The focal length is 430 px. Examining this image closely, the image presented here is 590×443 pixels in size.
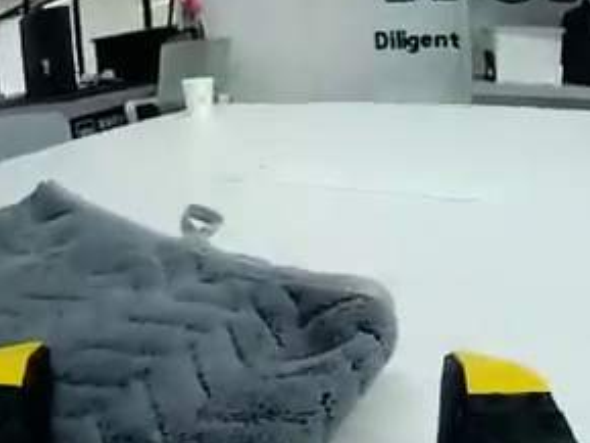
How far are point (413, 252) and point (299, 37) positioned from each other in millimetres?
2546

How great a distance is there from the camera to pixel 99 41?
3341mm

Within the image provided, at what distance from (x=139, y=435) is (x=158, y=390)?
18mm

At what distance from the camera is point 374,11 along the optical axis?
2.347 meters

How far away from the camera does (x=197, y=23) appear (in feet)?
8.062

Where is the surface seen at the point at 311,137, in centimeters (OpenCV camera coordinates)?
(2.5, -12.2, 62.6)

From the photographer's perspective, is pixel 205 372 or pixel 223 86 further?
pixel 223 86

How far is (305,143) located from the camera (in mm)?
582

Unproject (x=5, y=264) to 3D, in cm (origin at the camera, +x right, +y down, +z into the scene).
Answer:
(-15.2, 2.8, 19.2)

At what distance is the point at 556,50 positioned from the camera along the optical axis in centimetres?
172.6

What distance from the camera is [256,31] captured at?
2586mm

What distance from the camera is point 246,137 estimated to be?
639 millimetres

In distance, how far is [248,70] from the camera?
270.4cm

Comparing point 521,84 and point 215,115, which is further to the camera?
point 521,84

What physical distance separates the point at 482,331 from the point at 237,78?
2.777 m

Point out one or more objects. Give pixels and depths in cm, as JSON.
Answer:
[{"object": "folded grey towel", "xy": [150, 354], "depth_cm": 12.8}]

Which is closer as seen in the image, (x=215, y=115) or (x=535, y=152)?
(x=535, y=152)

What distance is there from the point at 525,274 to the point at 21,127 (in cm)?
256.7
